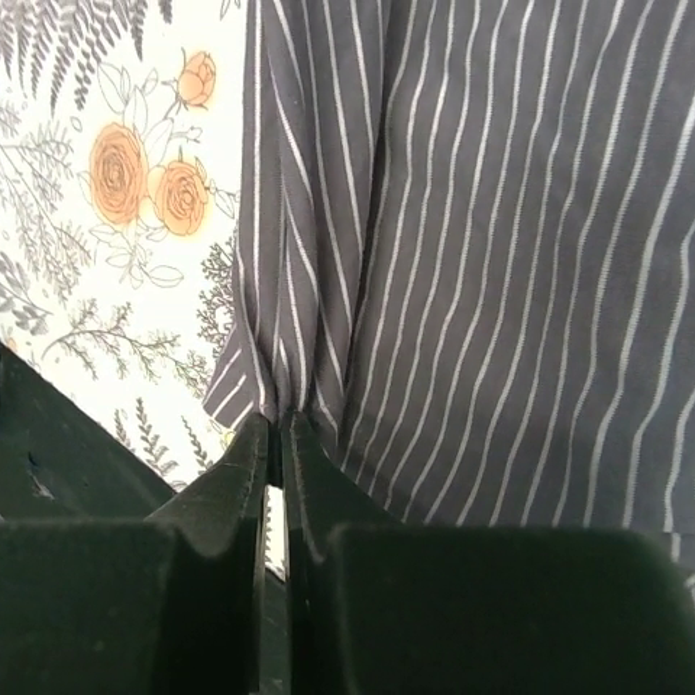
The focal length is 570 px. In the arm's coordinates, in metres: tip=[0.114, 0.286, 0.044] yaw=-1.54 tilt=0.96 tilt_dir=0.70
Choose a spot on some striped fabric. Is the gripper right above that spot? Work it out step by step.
Striped fabric: pixel (490, 274)
Where the gripper would land: (319, 413)
Gap right in the picture ≈ 0.041 m
Gap up in the picture ≈ 0.040 m
Picture right, in the arm's axes = (cos(yaw), sin(yaw)) = (cos(-1.54), sin(-1.54)) = (0.031, -1.000)
Picture up, in the arm's axes = (-sin(yaw), cos(yaw)) = (1.000, 0.031)
Move = gap right · picture right + gap up · picture up = 0.041 · (0.031, -1.000) + 0.040 · (1.000, 0.031) = (0.041, -0.040) m
New position = tip + move = (0.114, 0.286) + (0.041, -0.040) = (0.155, 0.246) m
Length of the move = √(0.041² + (-0.040)²) = 0.057 m
Lined up (within 0.02 m)? 0.057 ≥ 0.02, so no
